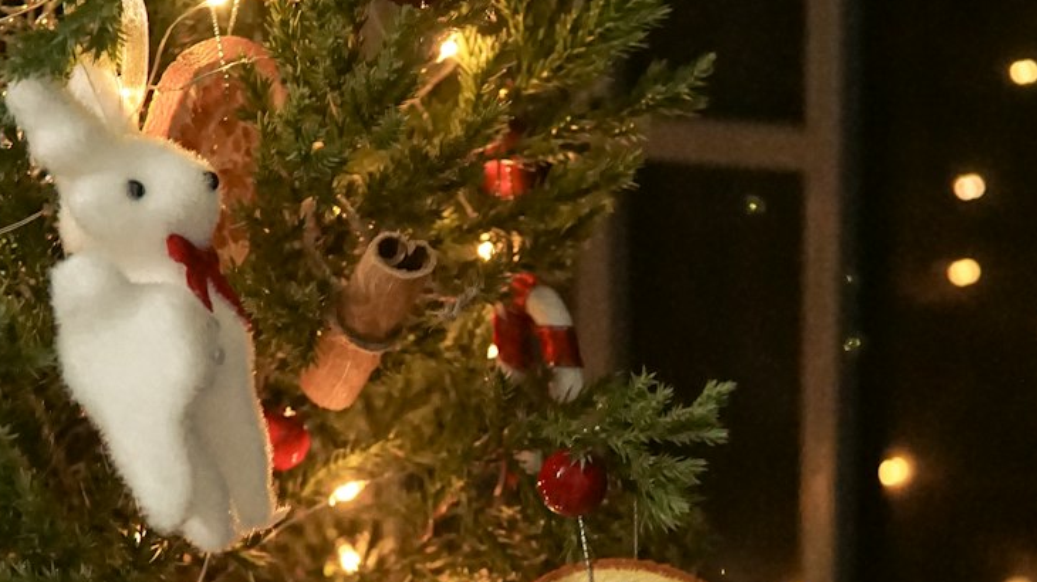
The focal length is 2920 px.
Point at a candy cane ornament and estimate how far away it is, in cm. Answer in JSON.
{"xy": [539, 335], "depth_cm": 74.1}
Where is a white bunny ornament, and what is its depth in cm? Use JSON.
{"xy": [151, 313], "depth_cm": 63.8}
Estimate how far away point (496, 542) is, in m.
0.762
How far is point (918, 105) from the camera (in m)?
0.863
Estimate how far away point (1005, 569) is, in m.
0.864
